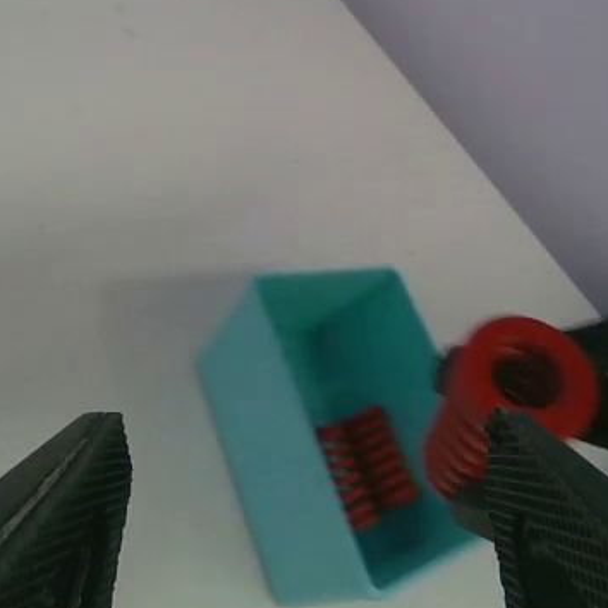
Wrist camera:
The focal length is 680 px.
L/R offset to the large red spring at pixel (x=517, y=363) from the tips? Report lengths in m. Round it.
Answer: 0.05 metres right
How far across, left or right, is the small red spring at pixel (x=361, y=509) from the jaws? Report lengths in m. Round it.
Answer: 0.03 metres right
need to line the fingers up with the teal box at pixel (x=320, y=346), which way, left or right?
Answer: Right
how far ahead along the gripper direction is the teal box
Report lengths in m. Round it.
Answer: ~0.26 metres
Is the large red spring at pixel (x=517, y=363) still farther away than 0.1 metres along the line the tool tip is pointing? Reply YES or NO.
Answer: NO
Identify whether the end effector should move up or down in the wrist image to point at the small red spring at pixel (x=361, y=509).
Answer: Down
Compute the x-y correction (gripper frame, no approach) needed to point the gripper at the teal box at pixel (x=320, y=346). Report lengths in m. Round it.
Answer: 0.01 metres right and 0.17 metres down
